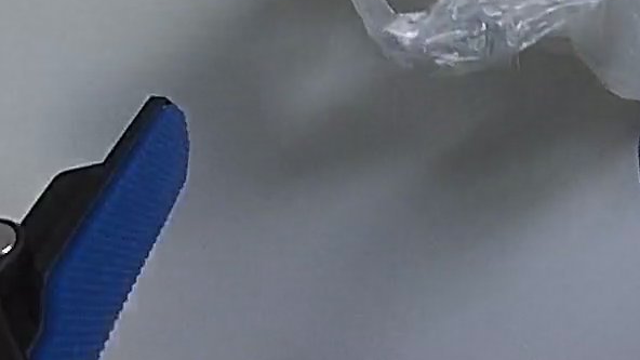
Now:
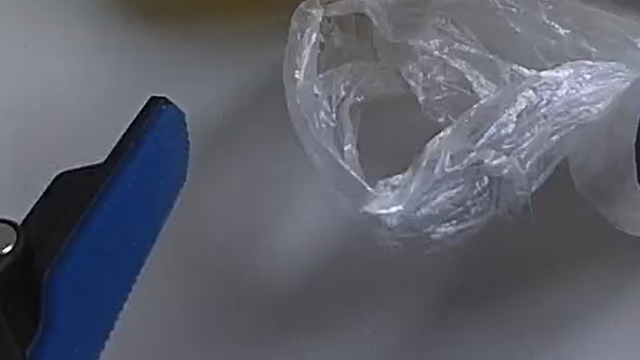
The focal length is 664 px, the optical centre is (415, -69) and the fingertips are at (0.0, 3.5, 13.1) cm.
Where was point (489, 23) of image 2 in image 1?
out of view
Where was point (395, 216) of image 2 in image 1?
[407, 39]
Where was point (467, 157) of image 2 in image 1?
[470, 10]
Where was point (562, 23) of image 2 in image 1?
out of view
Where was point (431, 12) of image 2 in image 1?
out of view
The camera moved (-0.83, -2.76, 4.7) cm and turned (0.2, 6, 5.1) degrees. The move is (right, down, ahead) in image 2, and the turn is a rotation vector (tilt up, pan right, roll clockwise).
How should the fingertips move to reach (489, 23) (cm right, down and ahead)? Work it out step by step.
Same point in image 1: out of view, so can't triangulate
Depth by eye ~ 15.7 cm
Right of the camera = (x - centre x) * depth / focal length = (489 - 415) * 15.7 / 664 = 1.7 cm
Down from the camera = (y - centre y) * depth / focal length = (23 - (-69)) * 15.7 / 664 = 2.2 cm
From the fingertips = (right, down, depth) - fingertips = (1.7, 2.2, 15.7) - (0.0, 3.5, 13.1) = (1.7, -1.3, 2.6) cm
Would the fingertips close on that exact spot? no
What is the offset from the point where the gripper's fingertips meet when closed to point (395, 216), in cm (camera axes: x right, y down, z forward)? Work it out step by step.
Same point in image 1: (407, 39)
Lens distortion: too large to triangulate
Depth by eye ~ 13.3 cm
Right of the camera ~ -0.4 cm
Down from the camera ~ 6.1 cm
From the fingertips = (right, down, depth) - fingertips = (-0.4, 6.1, 13.3) - (0.0, 3.5, 13.1) = (-0.4, 2.6, 0.2) cm
Would the fingertips close on that exact spot? no
